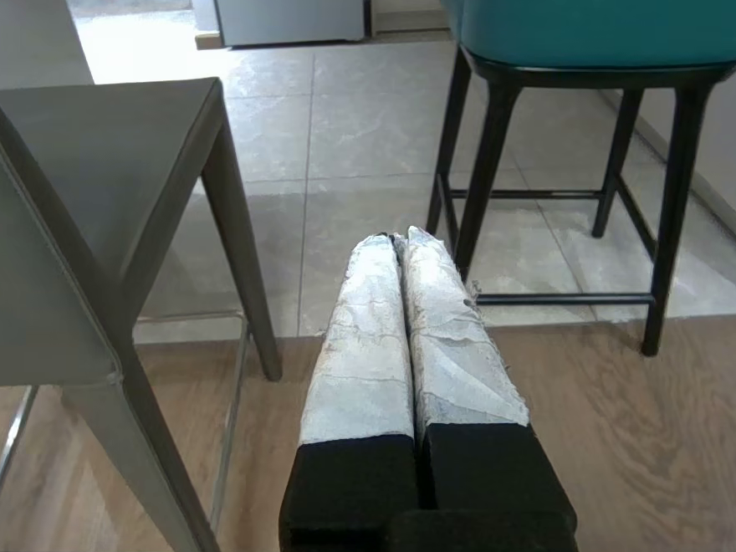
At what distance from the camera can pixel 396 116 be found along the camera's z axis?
6.035 feet

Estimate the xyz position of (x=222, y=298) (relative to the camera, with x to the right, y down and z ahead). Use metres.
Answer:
(-0.324, 0.048, 1.183)

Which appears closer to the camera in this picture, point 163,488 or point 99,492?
point 163,488

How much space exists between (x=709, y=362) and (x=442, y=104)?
1.23 metres

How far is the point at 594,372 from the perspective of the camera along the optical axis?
1.02m

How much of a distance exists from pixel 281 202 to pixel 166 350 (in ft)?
1.80

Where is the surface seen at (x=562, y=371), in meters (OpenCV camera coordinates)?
(0.359, 0.178, 1.019)

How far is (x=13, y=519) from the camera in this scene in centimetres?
82.0

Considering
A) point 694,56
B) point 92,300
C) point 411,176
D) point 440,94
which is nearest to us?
point 92,300

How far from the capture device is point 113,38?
2.55 m

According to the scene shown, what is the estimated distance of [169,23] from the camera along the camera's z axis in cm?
267.4

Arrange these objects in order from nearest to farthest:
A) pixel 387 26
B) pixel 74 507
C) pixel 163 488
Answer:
pixel 163 488, pixel 74 507, pixel 387 26

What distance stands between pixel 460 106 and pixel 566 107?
3.109 feet

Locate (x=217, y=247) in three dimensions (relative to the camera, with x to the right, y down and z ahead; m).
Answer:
(-0.369, -0.071, 1.313)

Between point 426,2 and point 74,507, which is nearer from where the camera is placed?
point 74,507

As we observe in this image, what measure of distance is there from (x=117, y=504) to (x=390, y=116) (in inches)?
56.26

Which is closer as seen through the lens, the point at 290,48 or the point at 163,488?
the point at 163,488

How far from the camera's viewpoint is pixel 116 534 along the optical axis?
0.80 m

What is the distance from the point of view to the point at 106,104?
567 millimetres

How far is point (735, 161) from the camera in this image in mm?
1207

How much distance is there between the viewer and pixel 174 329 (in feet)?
3.64

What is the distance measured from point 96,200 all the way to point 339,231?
947 millimetres

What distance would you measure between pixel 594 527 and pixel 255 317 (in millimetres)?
604
